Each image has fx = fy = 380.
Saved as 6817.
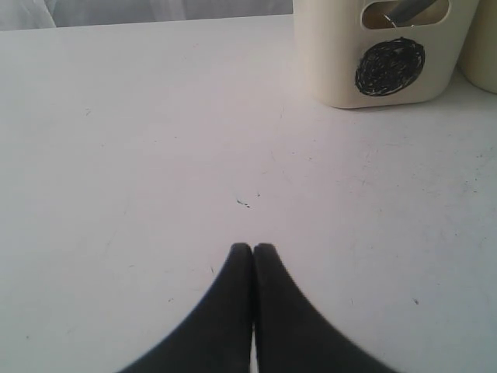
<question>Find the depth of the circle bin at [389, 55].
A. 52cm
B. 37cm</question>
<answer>B. 37cm</answer>
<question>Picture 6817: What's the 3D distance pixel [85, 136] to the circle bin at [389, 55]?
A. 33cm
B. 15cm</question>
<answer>A. 33cm</answer>
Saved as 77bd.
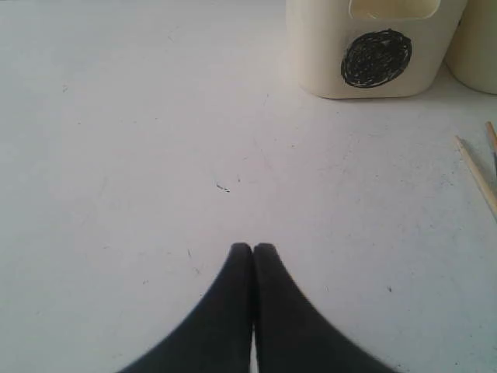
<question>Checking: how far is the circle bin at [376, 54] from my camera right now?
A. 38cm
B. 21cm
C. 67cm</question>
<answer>A. 38cm</answer>
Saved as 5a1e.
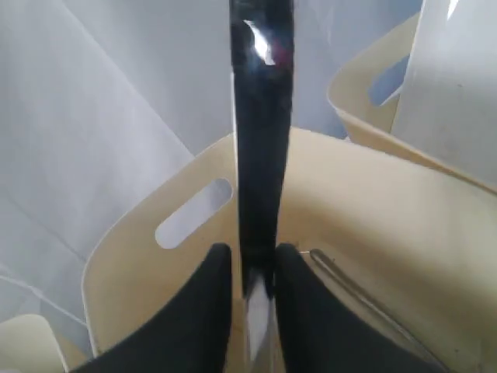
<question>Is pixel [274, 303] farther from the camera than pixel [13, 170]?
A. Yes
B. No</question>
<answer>B. No</answer>
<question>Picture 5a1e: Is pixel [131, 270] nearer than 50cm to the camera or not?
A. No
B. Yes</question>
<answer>B. Yes</answer>
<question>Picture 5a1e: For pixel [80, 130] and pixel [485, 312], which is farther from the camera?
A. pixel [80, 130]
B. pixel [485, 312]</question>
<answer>A. pixel [80, 130]</answer>
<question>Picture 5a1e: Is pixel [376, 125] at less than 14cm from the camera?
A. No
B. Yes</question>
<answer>A. No</answer>
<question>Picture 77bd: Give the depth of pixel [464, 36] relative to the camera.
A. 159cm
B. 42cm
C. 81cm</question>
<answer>B. 42cm</answer>
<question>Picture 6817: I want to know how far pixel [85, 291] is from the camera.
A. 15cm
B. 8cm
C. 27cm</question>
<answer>C. 27cm</answer>
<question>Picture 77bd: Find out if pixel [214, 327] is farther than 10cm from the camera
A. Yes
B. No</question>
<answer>B. No</answer>
